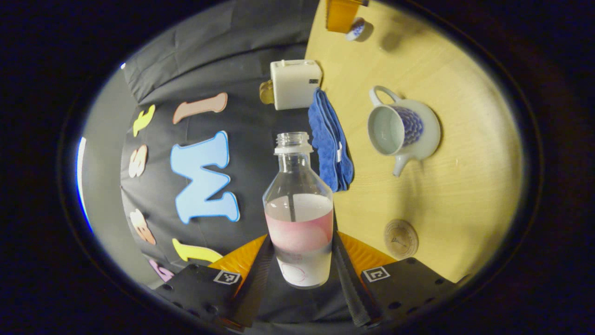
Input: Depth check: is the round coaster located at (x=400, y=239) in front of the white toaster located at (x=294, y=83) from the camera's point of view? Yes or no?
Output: yes
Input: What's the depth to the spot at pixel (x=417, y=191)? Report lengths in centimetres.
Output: about 17.4 centimetres
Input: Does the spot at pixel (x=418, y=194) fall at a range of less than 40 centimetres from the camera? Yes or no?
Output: yes
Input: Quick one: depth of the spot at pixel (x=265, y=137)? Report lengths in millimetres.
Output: about 501 millimetres
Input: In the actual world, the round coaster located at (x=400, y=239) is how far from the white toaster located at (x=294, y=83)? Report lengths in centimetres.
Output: about 54.1 centimetres
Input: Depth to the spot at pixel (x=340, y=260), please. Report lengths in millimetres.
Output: about 91 millimetres
